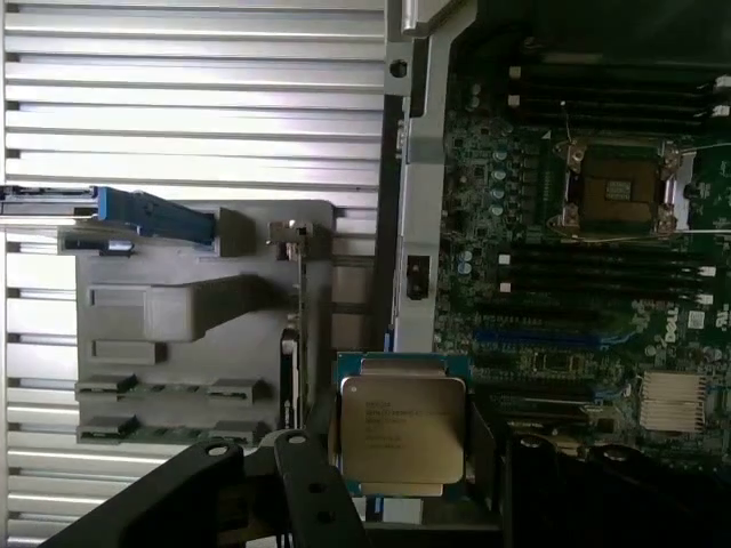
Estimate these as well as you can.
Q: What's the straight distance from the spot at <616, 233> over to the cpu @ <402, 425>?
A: 0.286 m
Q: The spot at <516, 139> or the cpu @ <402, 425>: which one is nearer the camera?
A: the cpu @ <402, 425>
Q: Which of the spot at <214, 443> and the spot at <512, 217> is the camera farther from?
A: the spot at <512, 217>
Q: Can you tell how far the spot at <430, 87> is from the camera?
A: 0.210 m
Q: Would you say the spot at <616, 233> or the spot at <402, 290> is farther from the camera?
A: the spot at <616, 233>
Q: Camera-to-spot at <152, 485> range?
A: 0.082 m
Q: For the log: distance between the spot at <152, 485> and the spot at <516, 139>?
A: 0.334 m
